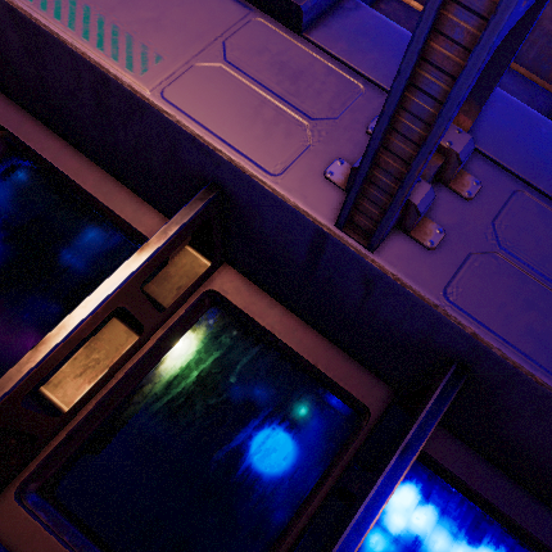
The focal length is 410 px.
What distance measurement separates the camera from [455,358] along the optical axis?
4.61 ft

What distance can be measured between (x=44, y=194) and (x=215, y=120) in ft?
3.98

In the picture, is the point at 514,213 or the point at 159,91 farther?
the point at 159,91

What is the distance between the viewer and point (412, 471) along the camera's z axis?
5.72 ft

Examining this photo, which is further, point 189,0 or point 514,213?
point 189,0

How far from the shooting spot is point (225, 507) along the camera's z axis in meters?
1.68

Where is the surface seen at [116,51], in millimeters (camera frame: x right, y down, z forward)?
(-604, -844, 1772)

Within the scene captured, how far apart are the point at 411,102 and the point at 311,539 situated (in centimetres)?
147

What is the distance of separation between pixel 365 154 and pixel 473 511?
5.28 feet

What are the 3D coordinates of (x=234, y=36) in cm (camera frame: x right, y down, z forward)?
(-16, -95, 183)

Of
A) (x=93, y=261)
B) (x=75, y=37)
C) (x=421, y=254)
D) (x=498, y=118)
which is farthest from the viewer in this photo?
(x=93, y=261)

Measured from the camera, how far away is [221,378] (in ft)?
6.31

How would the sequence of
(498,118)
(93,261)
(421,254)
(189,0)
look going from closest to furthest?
1. (421,254)
2. (498,118)
3. (189,0)
4. (93,261)

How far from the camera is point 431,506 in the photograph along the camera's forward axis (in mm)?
1681

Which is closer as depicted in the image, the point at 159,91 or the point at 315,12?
the point at 159,91

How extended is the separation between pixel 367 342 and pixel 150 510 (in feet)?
3.82

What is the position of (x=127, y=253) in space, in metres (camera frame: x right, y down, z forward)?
(-0.74, -0.10, 2.20)

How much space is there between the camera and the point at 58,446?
1.65 meters

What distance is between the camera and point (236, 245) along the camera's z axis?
1854 millimetres

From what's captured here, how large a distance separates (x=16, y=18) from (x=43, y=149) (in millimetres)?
540

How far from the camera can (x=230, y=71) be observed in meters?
1.75

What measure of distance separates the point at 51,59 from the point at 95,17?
26cm

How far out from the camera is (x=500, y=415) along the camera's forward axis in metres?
1.42
